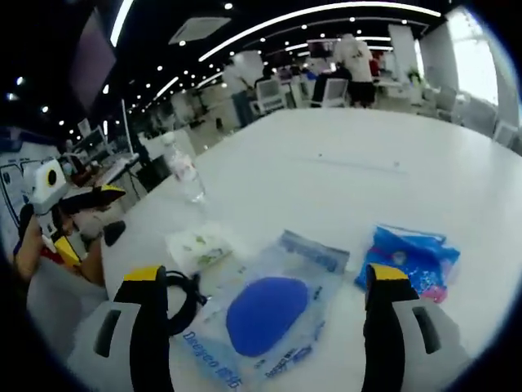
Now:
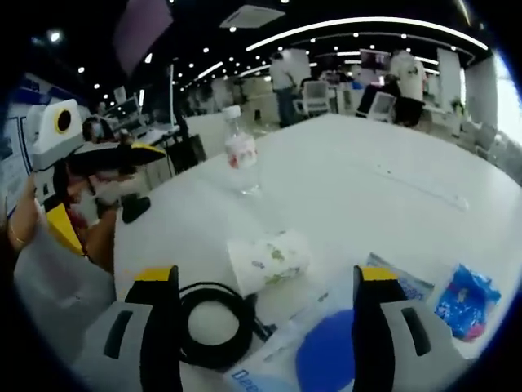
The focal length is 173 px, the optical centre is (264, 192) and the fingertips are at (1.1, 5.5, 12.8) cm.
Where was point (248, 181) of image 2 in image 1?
[193, 191]
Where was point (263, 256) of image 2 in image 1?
[191, 243]
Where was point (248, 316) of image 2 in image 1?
[191, 289]
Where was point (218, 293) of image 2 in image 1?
[175, 278]
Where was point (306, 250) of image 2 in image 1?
[229, 235]
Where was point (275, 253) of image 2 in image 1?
[198, 238]
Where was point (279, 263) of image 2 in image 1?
[202, 246]
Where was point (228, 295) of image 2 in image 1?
[180, 278]
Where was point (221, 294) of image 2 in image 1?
[177, 279]
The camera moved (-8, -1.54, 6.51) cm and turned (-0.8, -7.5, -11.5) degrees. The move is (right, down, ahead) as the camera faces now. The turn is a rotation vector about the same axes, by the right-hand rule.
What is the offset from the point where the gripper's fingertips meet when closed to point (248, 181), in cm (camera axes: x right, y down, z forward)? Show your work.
In image 1: (193, 191)
Lens distortion: too large to triangulate
Depth ≈ 34.4 cm
Right of the camera = (x - centre x) * depth / focal length = (248 - 264) * 34.4 / 173 = -3.2 cm
Down from the camera = (y - centre y) * depth / focal length = (181 - 192) * 34.4 / 173 = -2.2 cm
From the fingertips = (right, down, depth) - fingertips = (-3.2, -2.2, 34.4) - (1.1, 5.5, 12.8) = (-4.3, -7.7, 21.6) cm
Would the fingertips close on that exact spot? no
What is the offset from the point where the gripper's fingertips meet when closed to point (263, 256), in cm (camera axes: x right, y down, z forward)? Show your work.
In image 1: (191, 243)
Lens distortion: too large to triangulate
Depth ≈ 15.6 cm
Right of the camera ≈ -0.1 cm
Down from the camera ≈ 6.1 cm
From the fingertips = (right, down, depth) - fingertips = (-0.1, 6.1, 15.6) - (1.1, 5.5, 12.8) = (-1.2, 0.6, 2.8) cm
Would the fingertips close on that exact spot? no
